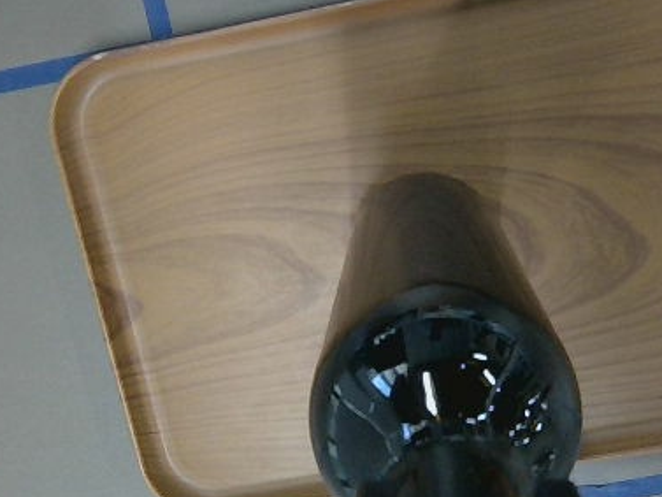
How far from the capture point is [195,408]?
0.399 meters

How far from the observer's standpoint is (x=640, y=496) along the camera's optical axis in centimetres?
37.9

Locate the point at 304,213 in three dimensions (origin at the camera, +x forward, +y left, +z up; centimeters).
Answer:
(37.2, 1.2, 1.6)

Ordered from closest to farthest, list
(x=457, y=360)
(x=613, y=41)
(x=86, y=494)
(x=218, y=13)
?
(x=457, y=360), (x=613, y=41), (x=218, y=13), (x=86, y=494)

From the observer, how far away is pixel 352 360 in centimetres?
19.4

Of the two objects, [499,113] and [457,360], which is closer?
[457,360]

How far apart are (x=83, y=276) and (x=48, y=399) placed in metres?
0.066

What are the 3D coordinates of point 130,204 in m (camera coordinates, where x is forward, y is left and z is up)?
(0.383, 0.091, 0.020)

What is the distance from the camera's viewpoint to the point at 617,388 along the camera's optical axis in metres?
0.367

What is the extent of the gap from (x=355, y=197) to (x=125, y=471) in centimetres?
17.9

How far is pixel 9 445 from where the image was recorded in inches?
16.46

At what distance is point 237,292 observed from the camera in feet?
1.260

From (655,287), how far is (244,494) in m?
0.219

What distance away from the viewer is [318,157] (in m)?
0.366

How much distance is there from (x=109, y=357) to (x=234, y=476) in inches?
3.28

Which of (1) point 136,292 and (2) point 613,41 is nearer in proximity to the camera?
(2) point 613,41

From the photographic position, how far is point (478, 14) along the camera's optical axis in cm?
34.4
